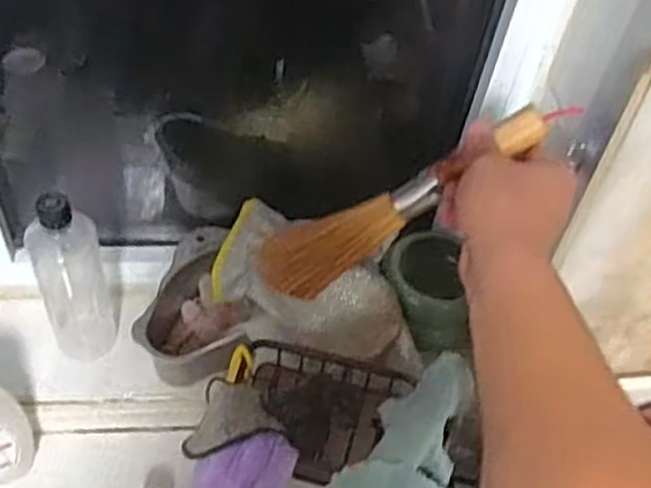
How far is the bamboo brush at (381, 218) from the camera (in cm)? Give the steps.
Edges: (266, 284), (528, 107)
True size across the view ≈ 24.4 cm
Size in the image = √((528 − 266)² + (284 − 107)²) = 316 px
Focal length ≈ 760 px
Distance = focal length × true size / size in the image = 760 × 24.4 / 316 = 58.7 cm
